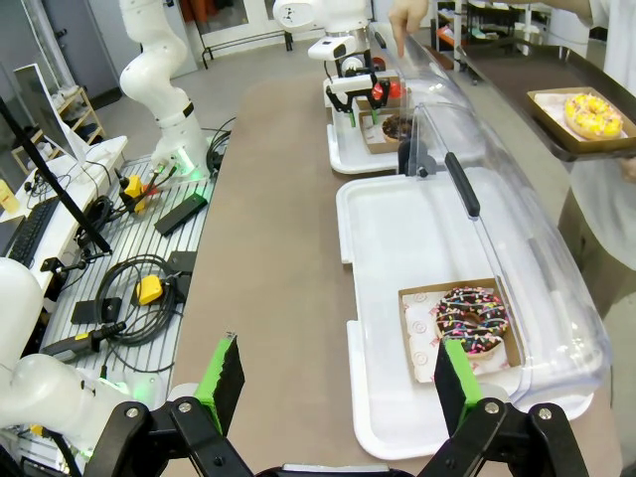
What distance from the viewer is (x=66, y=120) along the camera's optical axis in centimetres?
250.6

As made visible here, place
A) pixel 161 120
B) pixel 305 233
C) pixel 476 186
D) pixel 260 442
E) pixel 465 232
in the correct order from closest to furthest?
pixel 476 186
pixel 260 442
pixel 465 232
pixel 305 233
pixel 161 120

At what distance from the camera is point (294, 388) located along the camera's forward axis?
17.12 inches

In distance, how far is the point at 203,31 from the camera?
3.630 metres

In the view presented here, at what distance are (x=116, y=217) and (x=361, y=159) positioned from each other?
28.01 inches

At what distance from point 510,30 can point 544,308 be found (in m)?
3.310

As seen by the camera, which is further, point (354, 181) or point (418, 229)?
point (354, 181)

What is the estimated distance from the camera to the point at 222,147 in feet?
3.477

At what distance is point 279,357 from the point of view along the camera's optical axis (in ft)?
1.529

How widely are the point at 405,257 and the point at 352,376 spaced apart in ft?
0.679

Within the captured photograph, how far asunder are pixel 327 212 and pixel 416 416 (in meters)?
0.374

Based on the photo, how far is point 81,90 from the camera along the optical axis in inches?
100.22

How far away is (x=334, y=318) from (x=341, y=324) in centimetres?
1.4

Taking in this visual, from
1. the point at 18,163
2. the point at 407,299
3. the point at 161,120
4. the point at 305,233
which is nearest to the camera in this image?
the point at 407,299

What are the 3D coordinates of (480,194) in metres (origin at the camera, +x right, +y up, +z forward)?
(0.165, 0.053, 0.341)

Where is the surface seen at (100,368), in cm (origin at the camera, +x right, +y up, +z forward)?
(-46.2, -25.9, 63.7)

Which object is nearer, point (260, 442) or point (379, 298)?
point (260, 442)

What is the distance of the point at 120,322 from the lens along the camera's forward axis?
67.9cm

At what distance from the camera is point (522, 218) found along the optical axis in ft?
1.077

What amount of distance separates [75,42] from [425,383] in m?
4.690

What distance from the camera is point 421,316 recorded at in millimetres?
464

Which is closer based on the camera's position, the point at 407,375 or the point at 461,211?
the point at 407,375

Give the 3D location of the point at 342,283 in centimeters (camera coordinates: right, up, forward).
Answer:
(3.4, -5.5, 52.8)
